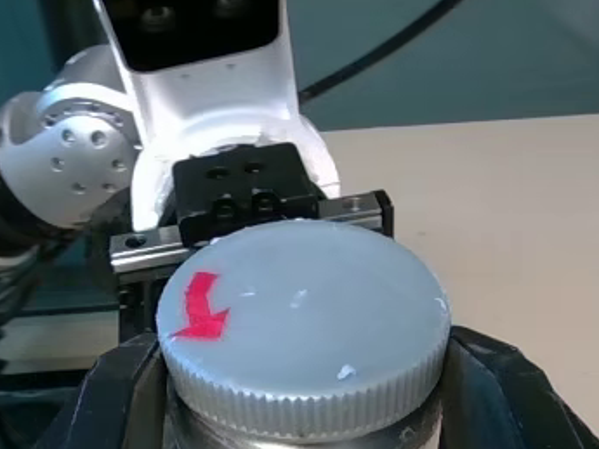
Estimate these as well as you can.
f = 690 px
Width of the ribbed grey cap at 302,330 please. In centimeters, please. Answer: 4.9cm
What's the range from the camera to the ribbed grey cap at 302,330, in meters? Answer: 0.113m
